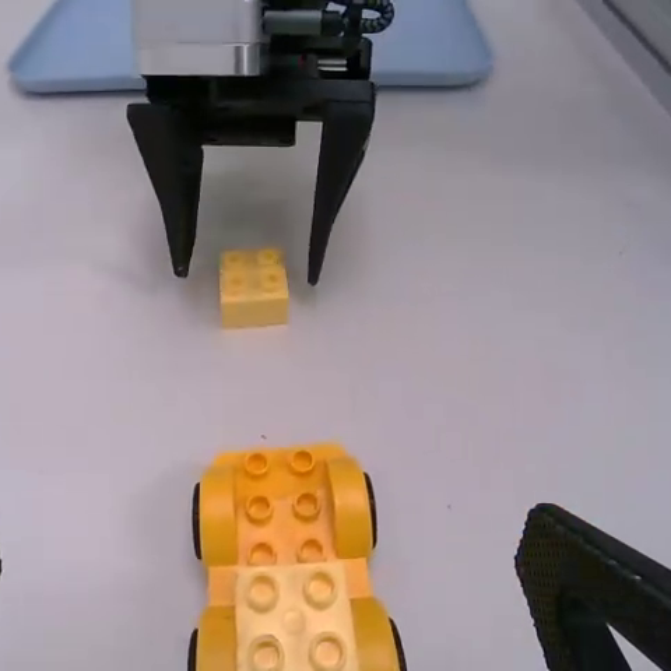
Q1. you're the gripper. is the paler yellow block at [294, 618] less than 200 mm from your fingertips?
A1. yes

